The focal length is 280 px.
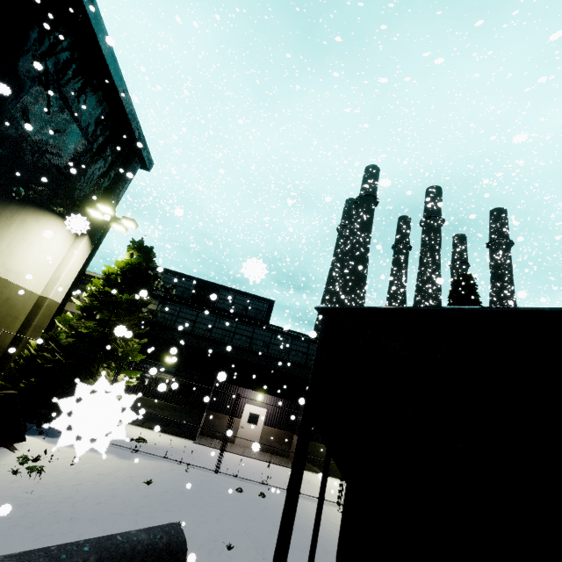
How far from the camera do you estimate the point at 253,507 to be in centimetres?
924

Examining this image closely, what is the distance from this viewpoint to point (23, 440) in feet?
29.6

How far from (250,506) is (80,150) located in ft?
57.2

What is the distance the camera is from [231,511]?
8469mm

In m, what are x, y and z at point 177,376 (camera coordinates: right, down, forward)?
(-6.34, 5.85, 17.27)

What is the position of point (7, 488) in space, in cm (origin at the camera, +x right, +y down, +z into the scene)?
(-630, 478, 647)

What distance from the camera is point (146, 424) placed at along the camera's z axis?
16016mm

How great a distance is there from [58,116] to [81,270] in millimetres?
6880

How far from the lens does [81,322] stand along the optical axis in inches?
538

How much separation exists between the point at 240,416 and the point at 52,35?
69.1 feet

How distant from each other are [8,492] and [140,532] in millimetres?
3706

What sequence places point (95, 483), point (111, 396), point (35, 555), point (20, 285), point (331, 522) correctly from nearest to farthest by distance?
point (111, 396)
point (35, 555)
point (95, 483)
point (331, 522)
point (20, 285)

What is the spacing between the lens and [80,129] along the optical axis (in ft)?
45.1

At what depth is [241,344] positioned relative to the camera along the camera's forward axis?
18.5 m

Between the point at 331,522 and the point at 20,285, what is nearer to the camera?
the point at 331,522

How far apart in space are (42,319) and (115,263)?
14.8ft

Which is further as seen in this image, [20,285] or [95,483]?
[20,285]

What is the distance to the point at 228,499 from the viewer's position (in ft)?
30.6

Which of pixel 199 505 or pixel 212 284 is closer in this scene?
pixel 199 505

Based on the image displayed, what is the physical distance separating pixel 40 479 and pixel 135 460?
7.07 ft

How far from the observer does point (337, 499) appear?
1183 cm

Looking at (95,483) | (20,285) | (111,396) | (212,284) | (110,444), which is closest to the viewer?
(111,396)

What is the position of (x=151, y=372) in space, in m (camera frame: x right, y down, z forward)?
(-2.20, 1.56, 4.78)
